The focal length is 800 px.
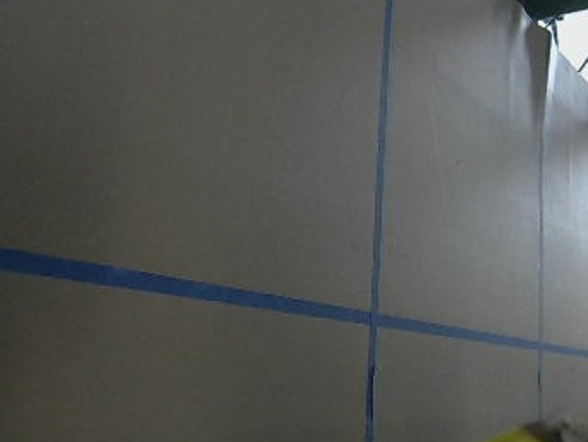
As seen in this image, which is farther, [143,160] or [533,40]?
[533,40]

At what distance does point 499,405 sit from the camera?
2.718 ft

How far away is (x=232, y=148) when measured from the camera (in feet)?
1.614

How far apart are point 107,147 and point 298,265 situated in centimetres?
18.1

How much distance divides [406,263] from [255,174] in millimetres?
215

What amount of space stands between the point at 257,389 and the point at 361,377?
13.1 cm

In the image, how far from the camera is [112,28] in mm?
415

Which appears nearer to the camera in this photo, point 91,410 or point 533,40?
point 91,410

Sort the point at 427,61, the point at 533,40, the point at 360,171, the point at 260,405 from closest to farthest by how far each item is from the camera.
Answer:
the point at 260,405 → the point at 360,171 → the point at 427,61 → the point at 533,40

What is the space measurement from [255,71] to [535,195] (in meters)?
0.545

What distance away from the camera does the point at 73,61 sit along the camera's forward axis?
0.393 metres

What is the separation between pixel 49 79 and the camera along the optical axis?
14.98 inches

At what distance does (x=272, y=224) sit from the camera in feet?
1.713

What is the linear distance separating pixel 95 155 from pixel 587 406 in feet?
2.919

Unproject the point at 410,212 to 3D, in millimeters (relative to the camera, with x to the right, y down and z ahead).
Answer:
(99, -7, 685)

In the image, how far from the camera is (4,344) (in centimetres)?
35.4

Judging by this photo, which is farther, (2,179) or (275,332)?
(275,332)

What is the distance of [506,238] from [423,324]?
22.1cm

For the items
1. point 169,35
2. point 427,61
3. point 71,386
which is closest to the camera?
point 71,386

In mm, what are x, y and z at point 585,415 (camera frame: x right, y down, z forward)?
(389, 260, 1075)

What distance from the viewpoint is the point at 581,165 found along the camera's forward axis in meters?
1.117

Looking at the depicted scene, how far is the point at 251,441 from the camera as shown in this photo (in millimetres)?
495

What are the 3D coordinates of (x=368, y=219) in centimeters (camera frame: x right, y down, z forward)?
(5.9, -0.1, 62.6)
